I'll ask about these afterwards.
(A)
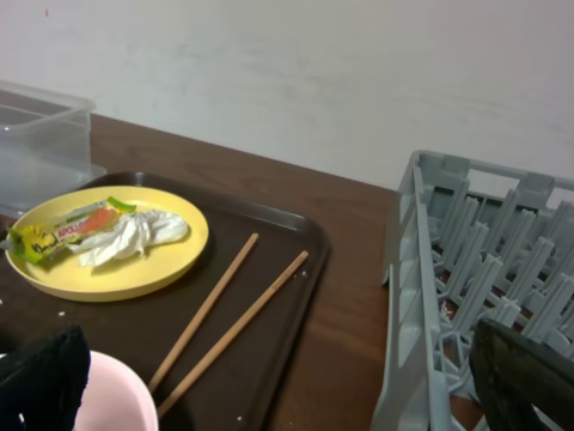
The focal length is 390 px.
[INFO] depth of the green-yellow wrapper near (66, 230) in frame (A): 15 inches
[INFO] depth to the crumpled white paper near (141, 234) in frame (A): 15 inches
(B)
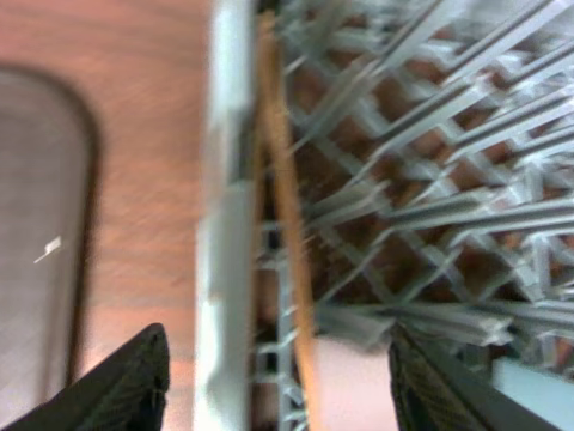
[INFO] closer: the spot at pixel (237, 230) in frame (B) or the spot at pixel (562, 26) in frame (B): the spot at pixel (237, 230) in frame (B)
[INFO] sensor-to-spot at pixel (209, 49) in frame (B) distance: 10 inches
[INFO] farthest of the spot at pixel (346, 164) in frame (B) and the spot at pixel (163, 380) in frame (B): the spot at pixel (346, 164) in frame (B)
